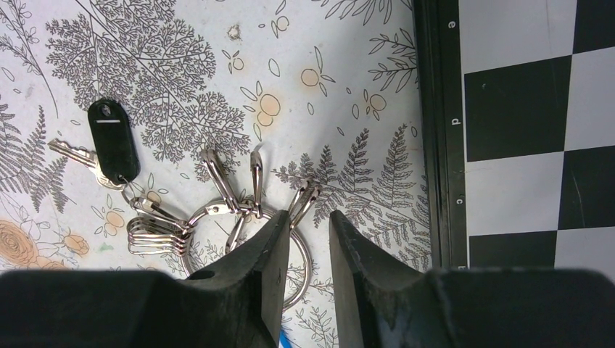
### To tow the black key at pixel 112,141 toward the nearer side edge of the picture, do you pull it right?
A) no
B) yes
A

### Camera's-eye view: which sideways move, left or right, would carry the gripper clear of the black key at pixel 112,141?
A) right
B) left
A

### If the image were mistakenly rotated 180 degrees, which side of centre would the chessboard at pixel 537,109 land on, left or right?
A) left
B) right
A

